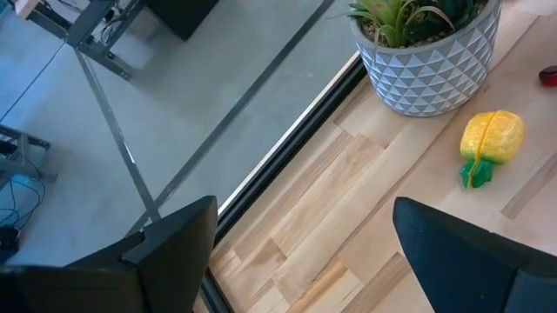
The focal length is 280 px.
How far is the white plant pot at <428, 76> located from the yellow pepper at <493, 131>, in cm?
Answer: Looks like 8.1 centimetres.
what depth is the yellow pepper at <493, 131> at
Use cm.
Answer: I'd estimate 26.7 centimetres.
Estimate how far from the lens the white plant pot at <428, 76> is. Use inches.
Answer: Around 10.7 inches.
